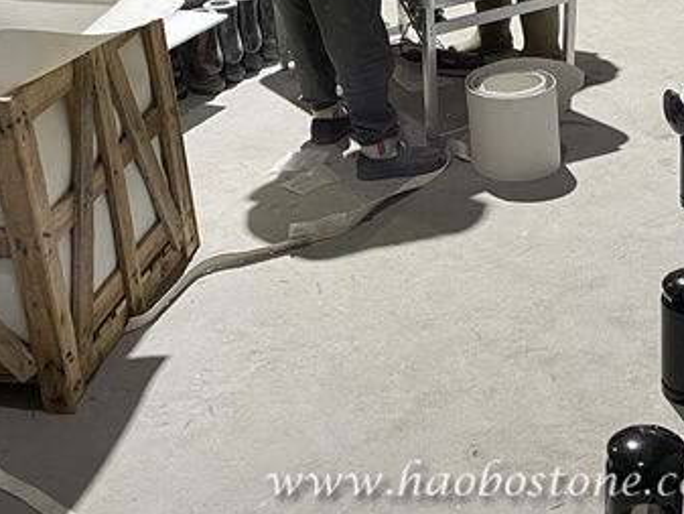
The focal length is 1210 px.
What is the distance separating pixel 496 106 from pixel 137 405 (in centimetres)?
168

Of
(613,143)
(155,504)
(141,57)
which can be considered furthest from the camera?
(613,143)

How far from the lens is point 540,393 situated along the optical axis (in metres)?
3.21

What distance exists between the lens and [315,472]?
3043 millimetres

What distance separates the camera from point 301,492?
2.98 meters

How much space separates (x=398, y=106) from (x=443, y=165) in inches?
32.6

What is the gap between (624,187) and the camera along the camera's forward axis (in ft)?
14.1

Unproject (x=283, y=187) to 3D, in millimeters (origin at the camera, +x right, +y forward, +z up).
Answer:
(-214, 4567, 259)

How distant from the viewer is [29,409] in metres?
3.39

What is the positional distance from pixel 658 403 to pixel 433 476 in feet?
2.06

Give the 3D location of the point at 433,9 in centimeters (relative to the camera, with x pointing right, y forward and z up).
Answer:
(33, 444, 92)

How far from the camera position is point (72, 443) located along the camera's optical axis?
3.25 metres

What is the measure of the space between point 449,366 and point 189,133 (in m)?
2.16

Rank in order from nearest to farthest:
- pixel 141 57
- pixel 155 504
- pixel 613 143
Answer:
pixel 155 504 → pixel 141 57 → pixel 613 143

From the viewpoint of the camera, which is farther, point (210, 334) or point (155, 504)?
point (210, 334)

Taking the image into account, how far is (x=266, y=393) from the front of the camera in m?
3.36

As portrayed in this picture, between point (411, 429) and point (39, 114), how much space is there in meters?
1.21

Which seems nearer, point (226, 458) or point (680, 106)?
point (226, 458)

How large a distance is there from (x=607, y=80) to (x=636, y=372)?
2354mm

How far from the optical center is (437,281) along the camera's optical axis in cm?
381

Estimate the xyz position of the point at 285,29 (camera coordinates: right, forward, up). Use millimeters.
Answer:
(-232, 4951, 926)

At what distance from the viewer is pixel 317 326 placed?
11.9 feet
